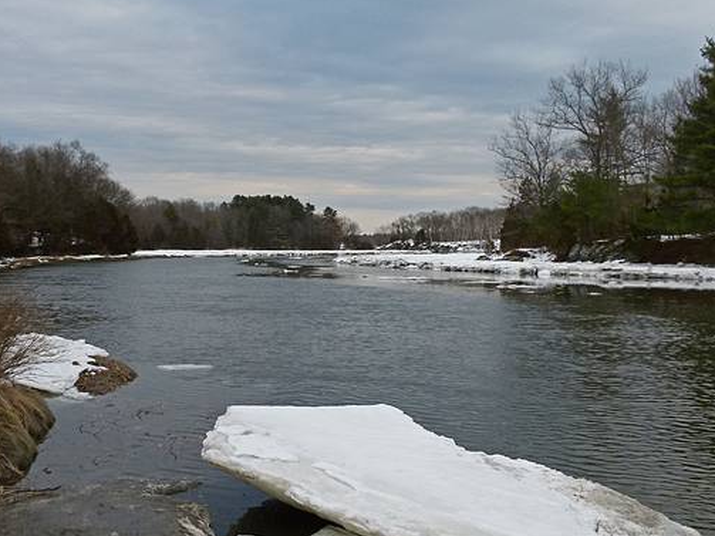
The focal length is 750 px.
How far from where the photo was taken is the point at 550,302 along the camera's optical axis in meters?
29.7

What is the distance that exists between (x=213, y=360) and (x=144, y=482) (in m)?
8.91

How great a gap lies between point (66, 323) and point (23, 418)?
1375cm

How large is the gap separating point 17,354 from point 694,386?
1137cm

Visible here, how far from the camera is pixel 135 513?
6.32 m

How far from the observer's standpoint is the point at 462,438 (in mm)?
10375

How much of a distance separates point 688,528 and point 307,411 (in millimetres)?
4291

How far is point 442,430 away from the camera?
10849mm

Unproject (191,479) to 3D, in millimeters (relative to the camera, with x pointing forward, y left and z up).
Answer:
(8259, 1883, -2397)

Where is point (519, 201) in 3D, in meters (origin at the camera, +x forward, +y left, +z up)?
(68.63, -14.38, 5.87)

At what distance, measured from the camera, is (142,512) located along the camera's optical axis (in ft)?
20.9

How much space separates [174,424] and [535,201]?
60029 mm

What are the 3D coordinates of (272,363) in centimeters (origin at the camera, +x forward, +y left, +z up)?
(1631, 188, -210)

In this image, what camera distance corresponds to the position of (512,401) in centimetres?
1262

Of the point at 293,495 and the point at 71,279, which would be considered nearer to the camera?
the point at 293,495

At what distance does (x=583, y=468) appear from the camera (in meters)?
8.98

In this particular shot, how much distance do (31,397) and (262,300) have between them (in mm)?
21334

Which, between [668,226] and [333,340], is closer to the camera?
[333,340]

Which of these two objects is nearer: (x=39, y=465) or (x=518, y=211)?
(x=39, y=465)

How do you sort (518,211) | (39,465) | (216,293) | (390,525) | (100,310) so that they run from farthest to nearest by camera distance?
(518,211) > (216,293) > (100,310) > (39,465) > (390,525)

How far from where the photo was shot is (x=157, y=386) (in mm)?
13572

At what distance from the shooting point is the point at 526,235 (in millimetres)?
70251

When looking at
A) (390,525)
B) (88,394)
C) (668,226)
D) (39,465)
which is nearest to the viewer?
(390,525)
